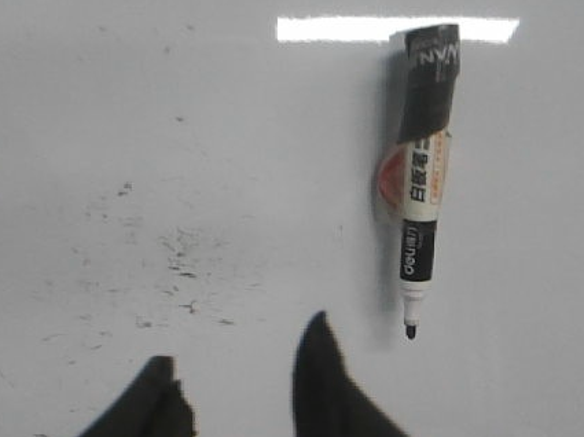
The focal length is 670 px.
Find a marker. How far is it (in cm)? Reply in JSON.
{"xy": [432, 47], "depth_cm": 26.7}
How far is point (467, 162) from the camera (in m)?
0.307
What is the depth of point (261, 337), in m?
0.329
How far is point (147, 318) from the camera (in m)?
0.325
